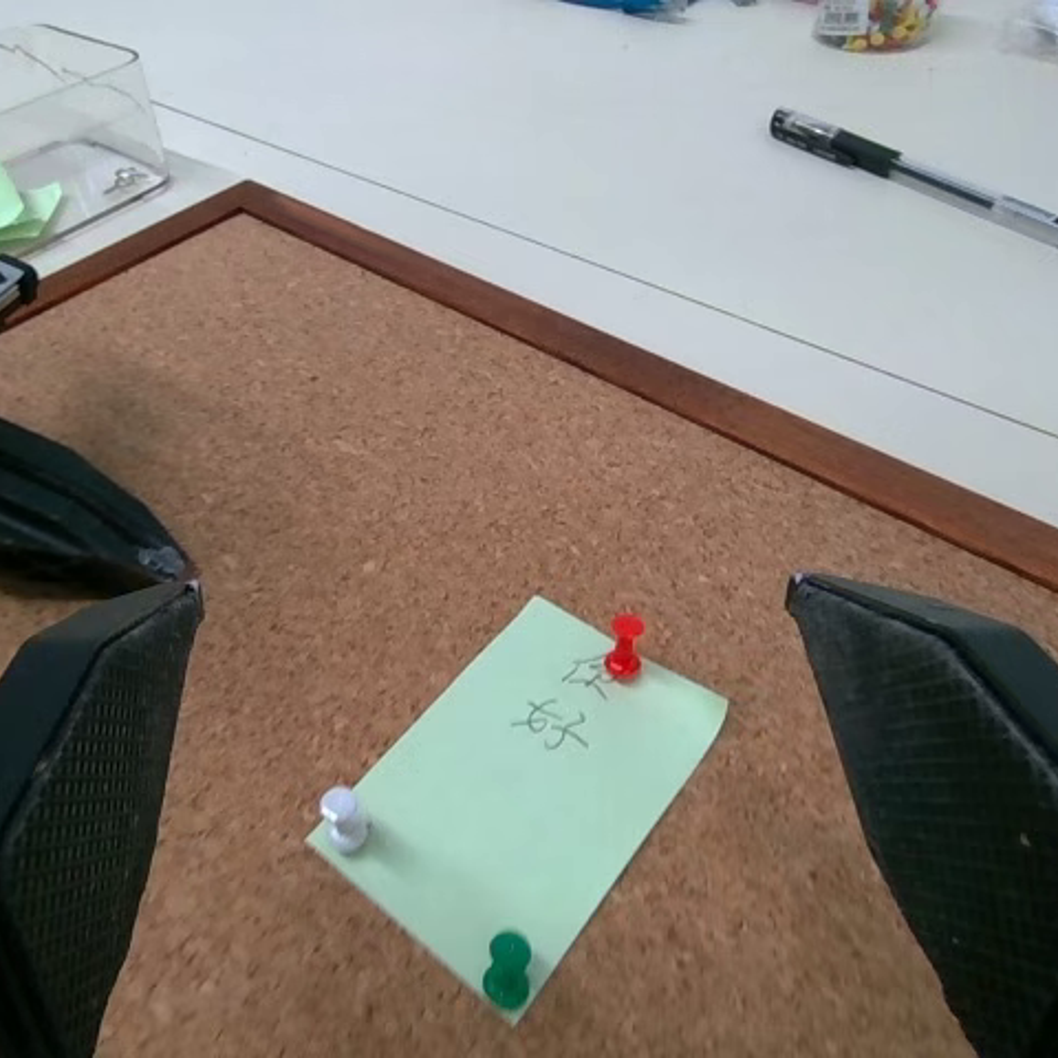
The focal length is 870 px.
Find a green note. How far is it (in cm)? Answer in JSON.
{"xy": [527, 790], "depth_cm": 17.2}
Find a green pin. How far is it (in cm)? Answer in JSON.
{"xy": [510, 966], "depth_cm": 14.7}
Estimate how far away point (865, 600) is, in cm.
8.7
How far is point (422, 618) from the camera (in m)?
0.204
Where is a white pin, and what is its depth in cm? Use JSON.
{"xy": [347, 823], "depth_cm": 16.4}
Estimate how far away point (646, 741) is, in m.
0.177
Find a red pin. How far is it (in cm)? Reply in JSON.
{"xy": [620, 644], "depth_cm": 18.3}
